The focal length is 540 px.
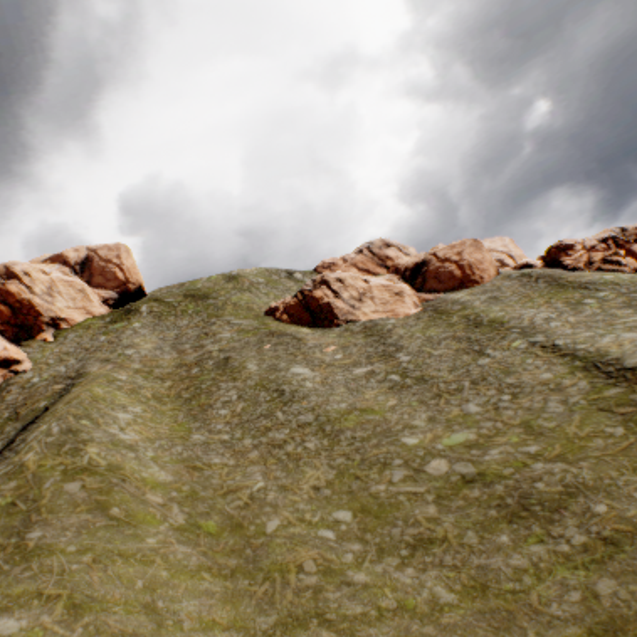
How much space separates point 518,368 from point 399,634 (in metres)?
21.5

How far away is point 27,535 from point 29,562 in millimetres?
2378

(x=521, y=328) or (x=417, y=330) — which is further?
(x=417, y=330)

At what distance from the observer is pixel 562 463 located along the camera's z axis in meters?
25.3

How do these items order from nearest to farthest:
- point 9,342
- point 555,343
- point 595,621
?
point 595,621 → point 555,343 → point 9,342

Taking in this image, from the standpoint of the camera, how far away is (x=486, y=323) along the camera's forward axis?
45.0 meters

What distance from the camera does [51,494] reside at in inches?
1044

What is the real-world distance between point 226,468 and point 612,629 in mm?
20950

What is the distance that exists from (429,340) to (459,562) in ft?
83.5

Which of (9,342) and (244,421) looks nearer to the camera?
(244,421)

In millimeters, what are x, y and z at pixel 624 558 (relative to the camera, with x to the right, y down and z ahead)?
(10658, 8508, 19024)

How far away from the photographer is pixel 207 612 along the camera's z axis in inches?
778

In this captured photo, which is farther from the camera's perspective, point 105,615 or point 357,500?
point 357,500

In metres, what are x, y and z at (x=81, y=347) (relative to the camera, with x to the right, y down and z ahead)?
(-27.16, 3.47, 59.67)

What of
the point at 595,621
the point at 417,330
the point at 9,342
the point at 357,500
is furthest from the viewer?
the point at 9,342

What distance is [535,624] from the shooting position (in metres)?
17.6

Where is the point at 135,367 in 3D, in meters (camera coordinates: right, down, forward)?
(-17.93, 4.92, 51.06)

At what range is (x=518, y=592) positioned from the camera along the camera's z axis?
751 inches

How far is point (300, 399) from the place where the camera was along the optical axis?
38.4 m

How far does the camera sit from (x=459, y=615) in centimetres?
1857

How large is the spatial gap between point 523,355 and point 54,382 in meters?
42.6

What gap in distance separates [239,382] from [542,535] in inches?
1070

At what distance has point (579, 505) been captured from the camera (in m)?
22.3
